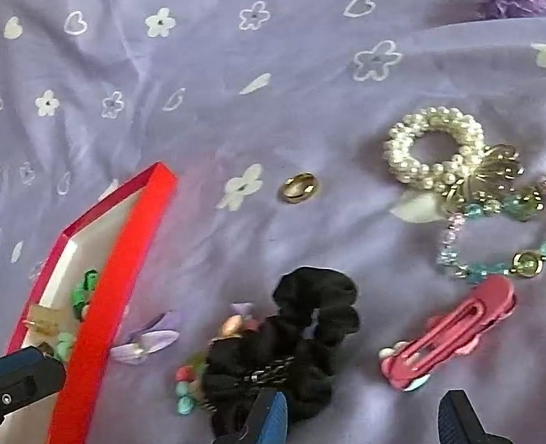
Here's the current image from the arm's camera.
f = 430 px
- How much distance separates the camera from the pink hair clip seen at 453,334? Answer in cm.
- 14.3 cm
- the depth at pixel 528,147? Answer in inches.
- 7.3 in
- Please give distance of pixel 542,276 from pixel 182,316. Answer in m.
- 0.205 m
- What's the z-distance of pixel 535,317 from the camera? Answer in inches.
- 5.2 in
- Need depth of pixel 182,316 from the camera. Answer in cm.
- 26.1 cm
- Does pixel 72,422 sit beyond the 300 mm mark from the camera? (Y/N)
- N
